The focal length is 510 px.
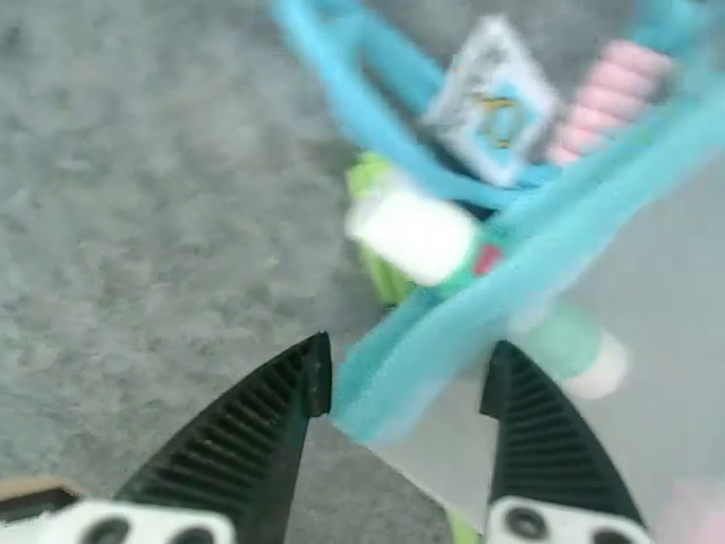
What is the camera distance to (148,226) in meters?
0.12

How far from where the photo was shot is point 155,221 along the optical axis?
4.69 inches

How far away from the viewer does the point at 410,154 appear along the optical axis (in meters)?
0.11

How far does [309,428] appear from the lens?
5.71 inches

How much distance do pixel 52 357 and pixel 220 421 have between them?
2.60 inches

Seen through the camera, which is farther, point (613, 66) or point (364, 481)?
point (364, 481)

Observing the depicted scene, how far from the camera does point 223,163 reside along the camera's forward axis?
114 millimetres

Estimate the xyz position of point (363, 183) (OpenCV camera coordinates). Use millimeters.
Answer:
(-2, -20, 114)

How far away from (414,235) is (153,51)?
0.07 metres

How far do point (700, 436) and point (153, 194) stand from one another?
16.3cm

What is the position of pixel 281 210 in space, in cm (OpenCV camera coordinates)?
(-2.1, -1.5, 11.9)

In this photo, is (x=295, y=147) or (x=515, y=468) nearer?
(x=515, y=468)

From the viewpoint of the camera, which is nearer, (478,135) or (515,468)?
(515,468)

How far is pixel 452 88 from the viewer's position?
109 mm

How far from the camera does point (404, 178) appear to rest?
0.11 metres

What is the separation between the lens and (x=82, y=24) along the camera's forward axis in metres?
0.10

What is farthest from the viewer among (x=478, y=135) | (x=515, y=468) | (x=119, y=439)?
(x=119, y=439)

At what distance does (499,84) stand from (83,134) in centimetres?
9.0

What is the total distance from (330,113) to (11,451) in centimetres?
13.4

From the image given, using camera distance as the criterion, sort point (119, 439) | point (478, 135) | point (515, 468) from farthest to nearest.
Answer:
point (119, 439)
point (478, 135)
point (515, 468)

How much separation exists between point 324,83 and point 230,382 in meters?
0.08

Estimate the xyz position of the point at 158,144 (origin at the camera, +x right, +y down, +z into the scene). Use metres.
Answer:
(-0.047, -0.028, 0.112)

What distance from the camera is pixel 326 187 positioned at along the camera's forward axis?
11.7cm
